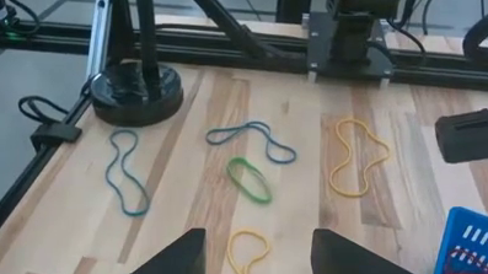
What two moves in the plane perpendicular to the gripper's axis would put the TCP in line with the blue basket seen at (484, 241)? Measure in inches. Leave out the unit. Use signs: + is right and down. +8.6, +4.8
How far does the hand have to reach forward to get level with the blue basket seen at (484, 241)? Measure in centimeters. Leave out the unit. 21.1
